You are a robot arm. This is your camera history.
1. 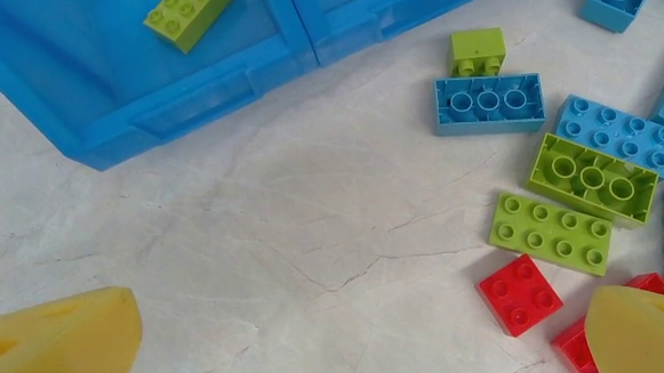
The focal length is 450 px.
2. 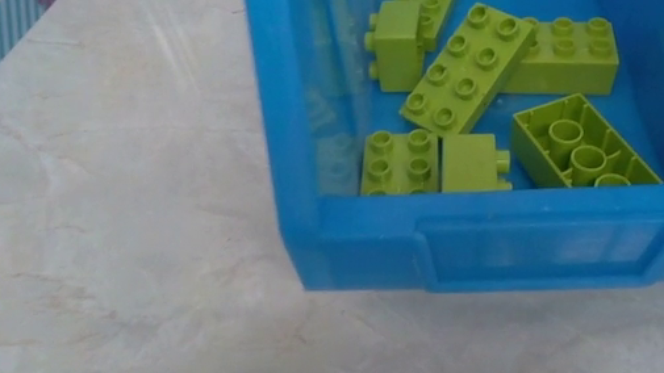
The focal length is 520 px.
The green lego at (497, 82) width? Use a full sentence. Edge to edge, the green lego at (497, 82) spans 33 mm.
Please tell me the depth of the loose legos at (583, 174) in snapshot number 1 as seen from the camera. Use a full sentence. The depth of the loose legos at (583, 174) in snapshot number 1 is 256 mm.
